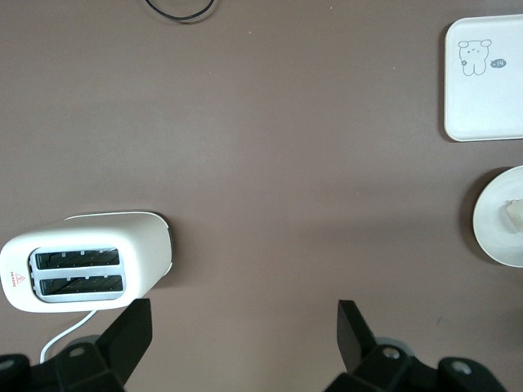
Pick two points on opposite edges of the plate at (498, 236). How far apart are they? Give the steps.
Actual span ≈ 16.7 cm
Edges: (498, 175), (498, 260)
Span in pixels = 260 - 175 = 85 px
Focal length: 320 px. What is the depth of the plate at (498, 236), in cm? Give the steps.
Depth = focal length × actual span / span in pixels = 320 × 16.7 / 85 = 62.9 cm
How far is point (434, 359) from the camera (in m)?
0.659
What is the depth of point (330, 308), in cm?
64.7
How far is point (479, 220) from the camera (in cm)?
61.2
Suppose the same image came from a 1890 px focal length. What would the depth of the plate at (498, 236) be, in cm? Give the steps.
Depth = focal length × actual span / span in pixels = 1890 × 16.7 / 85 = 371.3 cm
